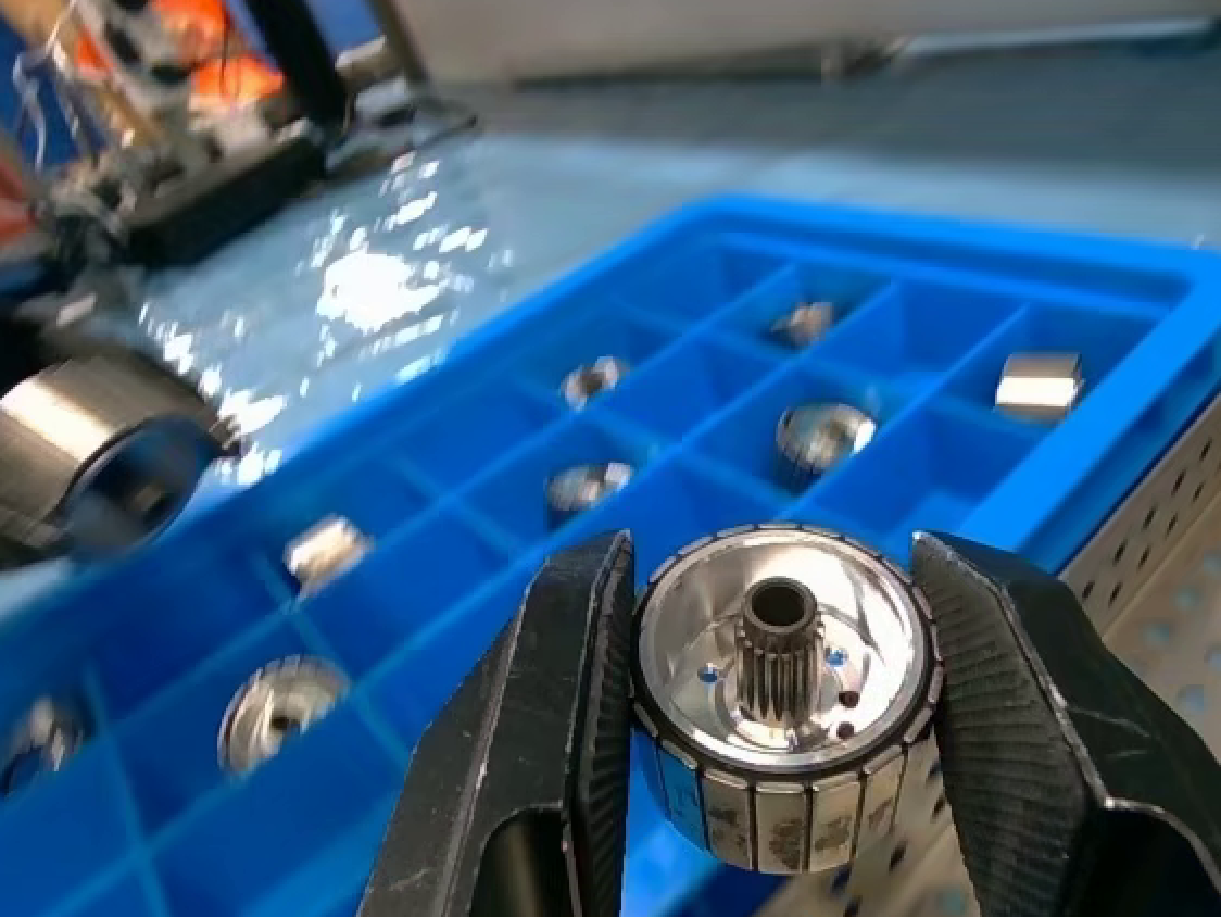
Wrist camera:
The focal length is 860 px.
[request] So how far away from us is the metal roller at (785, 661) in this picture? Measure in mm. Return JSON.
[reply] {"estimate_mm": 80}
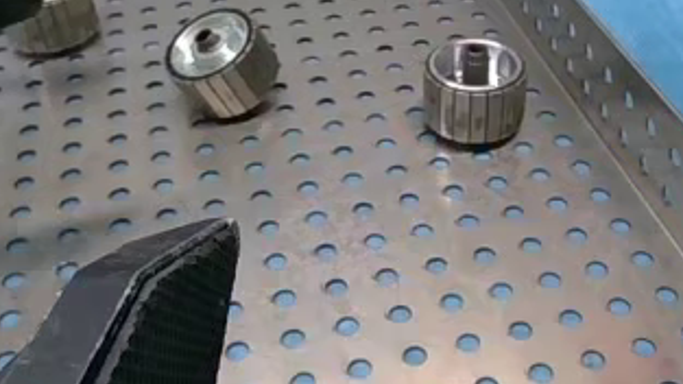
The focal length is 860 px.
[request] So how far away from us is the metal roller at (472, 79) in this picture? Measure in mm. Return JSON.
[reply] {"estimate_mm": 281}
